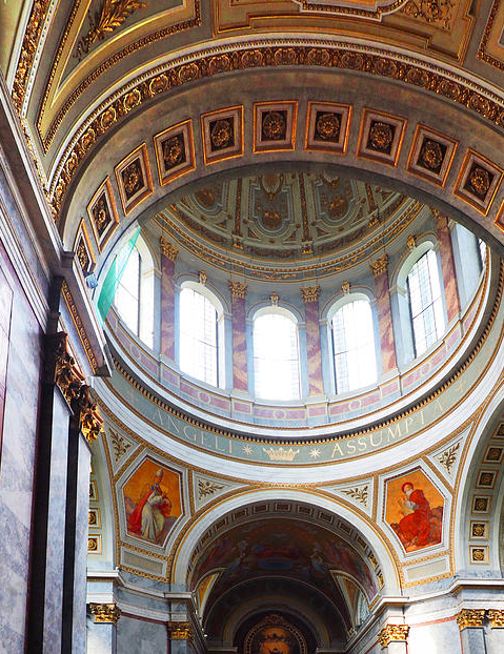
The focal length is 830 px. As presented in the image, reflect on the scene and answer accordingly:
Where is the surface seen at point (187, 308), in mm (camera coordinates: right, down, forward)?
(-2000, -567, 26076)

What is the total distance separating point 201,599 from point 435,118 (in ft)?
66.9

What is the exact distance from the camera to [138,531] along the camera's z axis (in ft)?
70.8

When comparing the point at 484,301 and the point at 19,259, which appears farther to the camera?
the point at 484,301

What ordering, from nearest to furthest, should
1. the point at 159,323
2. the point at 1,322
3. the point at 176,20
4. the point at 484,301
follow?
the point at 1,322 → the point at 176,20 → the point at 484,301 → the point at 159,323

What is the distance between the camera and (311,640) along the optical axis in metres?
33.7

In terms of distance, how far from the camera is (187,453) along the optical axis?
75.6 feet

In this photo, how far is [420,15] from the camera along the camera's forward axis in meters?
12.8

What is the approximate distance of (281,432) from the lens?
25177 millimetres

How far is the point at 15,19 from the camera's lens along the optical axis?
9.28 meters

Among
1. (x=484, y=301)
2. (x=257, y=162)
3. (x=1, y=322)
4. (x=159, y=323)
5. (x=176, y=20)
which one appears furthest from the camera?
(x=159, y=323)

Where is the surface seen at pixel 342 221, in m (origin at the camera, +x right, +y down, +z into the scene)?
(3.09, -3.59, 28.22)

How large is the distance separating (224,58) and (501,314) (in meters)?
9.72

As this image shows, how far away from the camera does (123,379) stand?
21.0 metres

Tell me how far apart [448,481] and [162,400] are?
801cm

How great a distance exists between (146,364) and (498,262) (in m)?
9.63

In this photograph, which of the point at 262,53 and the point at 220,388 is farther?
the point at 220,388

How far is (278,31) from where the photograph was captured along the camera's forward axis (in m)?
13.0

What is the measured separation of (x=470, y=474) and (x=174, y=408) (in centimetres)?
816

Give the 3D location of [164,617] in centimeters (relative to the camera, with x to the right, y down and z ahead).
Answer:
(-232, 773, 2178)

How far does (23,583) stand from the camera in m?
8.77

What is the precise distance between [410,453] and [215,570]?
9.27 m

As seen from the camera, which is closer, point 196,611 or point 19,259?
point 19,259
